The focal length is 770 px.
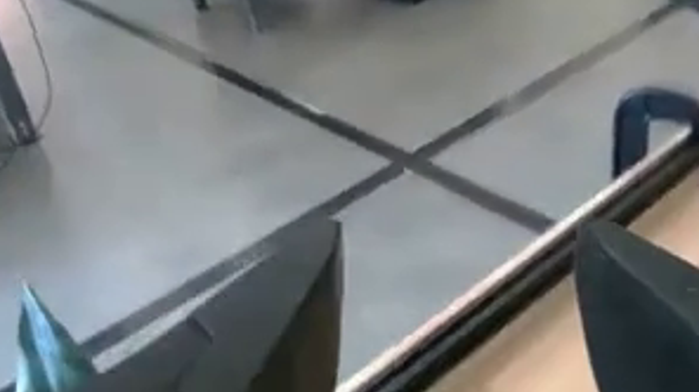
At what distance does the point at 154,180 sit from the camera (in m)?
2.563

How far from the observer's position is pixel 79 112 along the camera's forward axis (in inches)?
122.83

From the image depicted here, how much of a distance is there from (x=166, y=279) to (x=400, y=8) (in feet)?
6.514

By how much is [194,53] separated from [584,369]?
323.8 cm

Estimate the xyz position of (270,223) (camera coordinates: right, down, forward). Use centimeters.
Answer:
(-22.5, 7.4, 224.4)

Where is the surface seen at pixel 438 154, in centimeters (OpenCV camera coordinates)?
(28.2, -13.3, 241.7)

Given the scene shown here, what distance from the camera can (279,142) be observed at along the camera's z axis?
8.671 ft

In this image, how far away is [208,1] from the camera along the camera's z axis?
13.508ft

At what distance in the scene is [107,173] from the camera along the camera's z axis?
2.664 m

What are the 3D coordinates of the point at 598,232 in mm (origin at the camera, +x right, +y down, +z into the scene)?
(33, 5, 100)

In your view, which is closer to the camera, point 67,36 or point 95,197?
point 95,197

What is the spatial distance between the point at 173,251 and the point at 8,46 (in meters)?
2.236

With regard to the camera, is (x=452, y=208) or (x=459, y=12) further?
(x=459, y=12)

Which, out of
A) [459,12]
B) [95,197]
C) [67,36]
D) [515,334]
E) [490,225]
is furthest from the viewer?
[67,36]

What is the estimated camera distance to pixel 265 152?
2.610 m

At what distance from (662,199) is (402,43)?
2686mm

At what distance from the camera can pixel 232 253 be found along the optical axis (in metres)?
2.152

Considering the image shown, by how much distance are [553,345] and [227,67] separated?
2.946m

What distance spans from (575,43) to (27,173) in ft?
6.899

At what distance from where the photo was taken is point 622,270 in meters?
0.088

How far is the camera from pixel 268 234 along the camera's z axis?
86.64 inches

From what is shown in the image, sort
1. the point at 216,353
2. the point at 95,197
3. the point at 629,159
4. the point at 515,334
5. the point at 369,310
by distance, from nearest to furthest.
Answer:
the point at 216,353, the point at 515,334, the point at 629,159, the point at 369,310, the point at 95,197

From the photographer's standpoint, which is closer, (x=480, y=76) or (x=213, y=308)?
(x=213, y=308)
